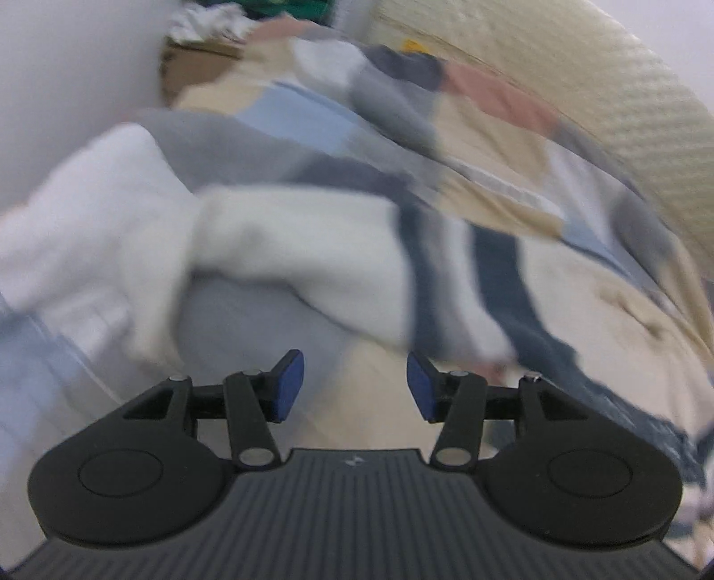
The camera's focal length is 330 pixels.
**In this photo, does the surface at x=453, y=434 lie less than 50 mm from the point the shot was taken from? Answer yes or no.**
No

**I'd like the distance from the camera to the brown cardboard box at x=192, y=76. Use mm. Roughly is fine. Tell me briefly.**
The estimated depth of the brown cardboard box at x=192, y=76 from the camera is 719 mm.

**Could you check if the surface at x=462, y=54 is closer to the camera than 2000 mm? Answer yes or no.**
Yes

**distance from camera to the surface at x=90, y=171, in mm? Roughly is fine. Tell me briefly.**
The surface at x=90, y=171 sits 199 mm from the camera.

